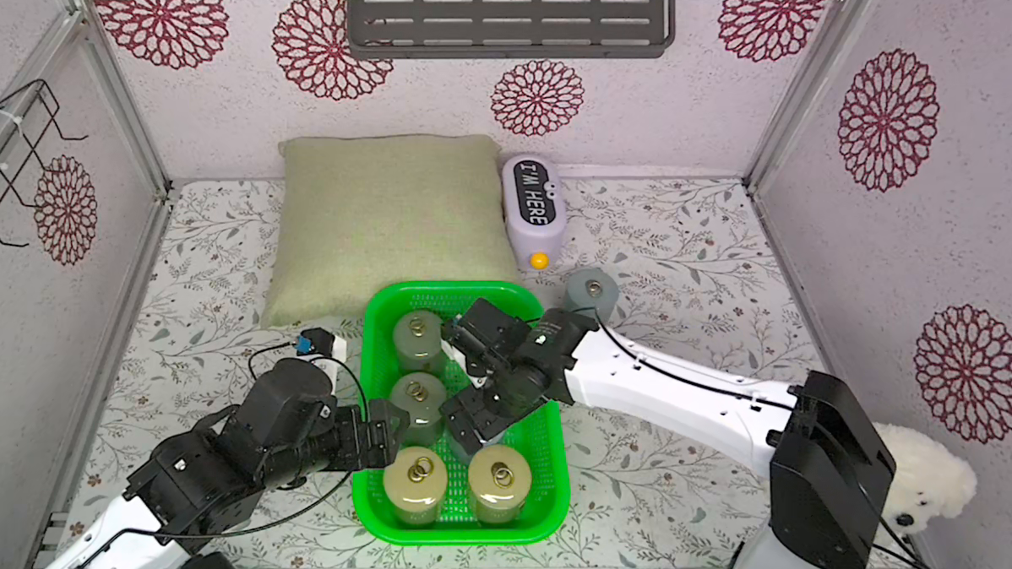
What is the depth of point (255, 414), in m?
0.537
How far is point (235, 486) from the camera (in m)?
0.506
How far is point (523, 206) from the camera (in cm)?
106.0
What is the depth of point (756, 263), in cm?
111.9
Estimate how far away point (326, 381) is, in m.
0.580
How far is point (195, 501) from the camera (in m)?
0.489
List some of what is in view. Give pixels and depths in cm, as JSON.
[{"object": "green square pillow", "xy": [419, 209], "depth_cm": 101.9}, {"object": "lavender digital clock", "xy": [534, 191], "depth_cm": 108.1}]
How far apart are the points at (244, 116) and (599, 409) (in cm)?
80.2
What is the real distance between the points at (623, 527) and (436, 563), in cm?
25.3
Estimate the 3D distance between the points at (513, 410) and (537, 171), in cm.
52.5
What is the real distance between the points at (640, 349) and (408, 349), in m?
0.433
